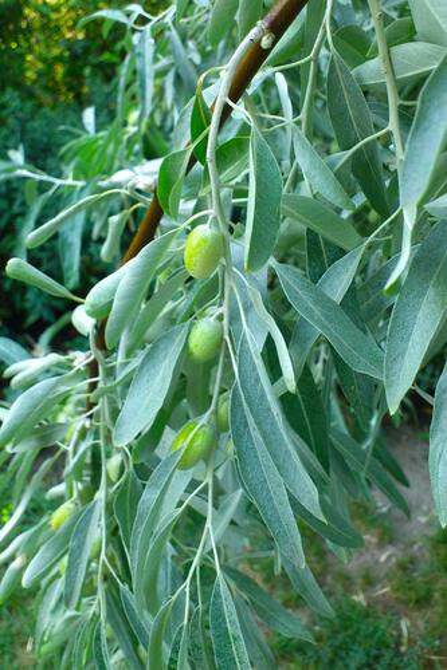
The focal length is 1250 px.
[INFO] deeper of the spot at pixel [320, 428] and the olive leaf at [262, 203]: The spot at pixel [320, 428].
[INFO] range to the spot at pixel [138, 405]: 39.7 cm.
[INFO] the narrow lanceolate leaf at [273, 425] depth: 36.1 cm.
